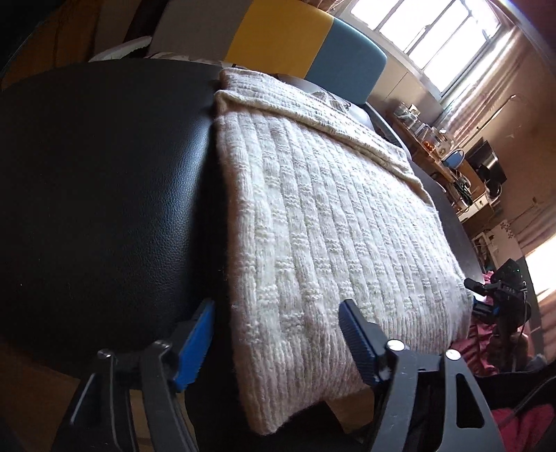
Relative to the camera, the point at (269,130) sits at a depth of twenty-one centimetres.
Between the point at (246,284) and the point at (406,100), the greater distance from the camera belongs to the point at (406,100).
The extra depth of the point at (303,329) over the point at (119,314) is three centimetres.
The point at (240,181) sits fifteen centimetres from the camera.
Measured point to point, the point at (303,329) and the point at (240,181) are eleven centimetres apart.
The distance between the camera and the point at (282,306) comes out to twelve centimetres.
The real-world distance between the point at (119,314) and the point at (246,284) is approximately eight centimetres.
